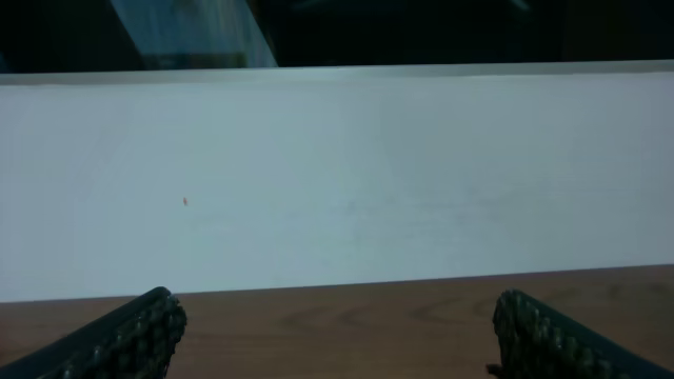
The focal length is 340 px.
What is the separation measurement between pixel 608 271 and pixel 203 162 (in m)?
0.77

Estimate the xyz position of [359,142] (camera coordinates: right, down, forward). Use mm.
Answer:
(33, -78, 565)

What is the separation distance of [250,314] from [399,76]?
447mm

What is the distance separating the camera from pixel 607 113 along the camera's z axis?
0.58m

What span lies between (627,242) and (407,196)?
0.44 metres

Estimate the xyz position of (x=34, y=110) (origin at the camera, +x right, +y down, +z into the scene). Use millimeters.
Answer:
(-470, -123, 520)

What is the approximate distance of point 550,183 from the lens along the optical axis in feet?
1.98

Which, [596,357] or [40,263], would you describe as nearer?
[596,357]

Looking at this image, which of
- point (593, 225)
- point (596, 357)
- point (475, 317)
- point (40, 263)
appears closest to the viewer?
point (596, 357)

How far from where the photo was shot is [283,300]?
22.74 inches

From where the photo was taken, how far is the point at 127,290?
59.2 centimetres

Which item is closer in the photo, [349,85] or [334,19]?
[349,85]

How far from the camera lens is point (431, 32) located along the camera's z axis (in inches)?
23.48

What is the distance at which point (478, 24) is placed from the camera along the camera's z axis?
600mm

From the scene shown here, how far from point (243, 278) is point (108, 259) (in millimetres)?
229

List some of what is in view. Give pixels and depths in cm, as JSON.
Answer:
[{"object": "white wall", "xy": [337, 180], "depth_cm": 57.6}]

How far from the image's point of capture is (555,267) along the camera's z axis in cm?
64.3

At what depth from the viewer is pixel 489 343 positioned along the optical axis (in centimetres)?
46.2
